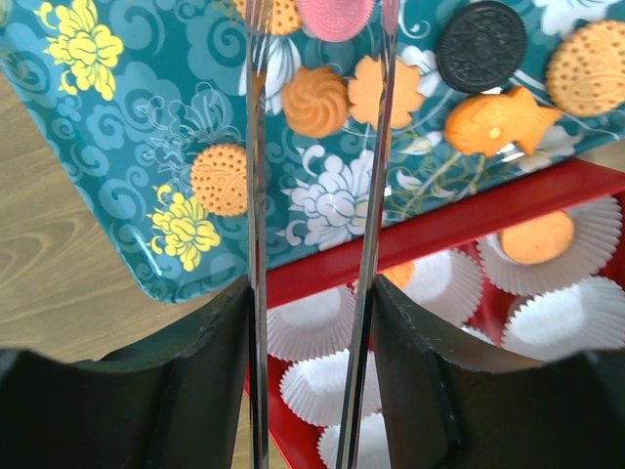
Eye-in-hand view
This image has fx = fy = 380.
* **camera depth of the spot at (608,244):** 22 cm
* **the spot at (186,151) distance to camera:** 25 cm
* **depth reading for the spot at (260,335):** 14 cm
